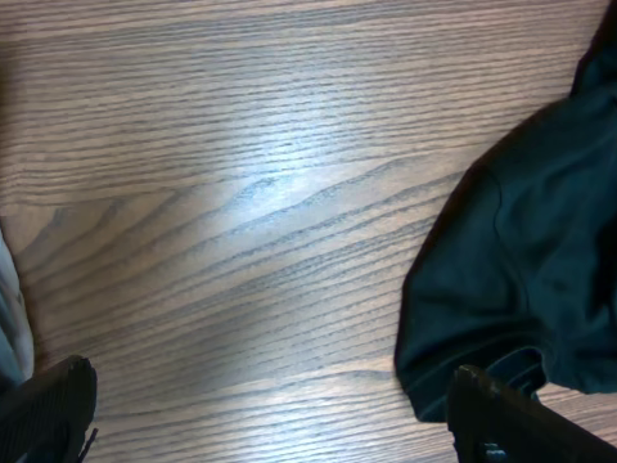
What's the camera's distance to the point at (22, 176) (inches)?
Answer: about 8.3in
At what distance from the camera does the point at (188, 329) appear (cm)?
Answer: about 23.7cm
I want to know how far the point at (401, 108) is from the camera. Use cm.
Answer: about 25.6cm
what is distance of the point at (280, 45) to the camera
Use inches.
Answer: about 9.4in
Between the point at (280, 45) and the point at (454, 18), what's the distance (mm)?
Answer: about 109mm
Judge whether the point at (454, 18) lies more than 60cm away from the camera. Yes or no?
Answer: no
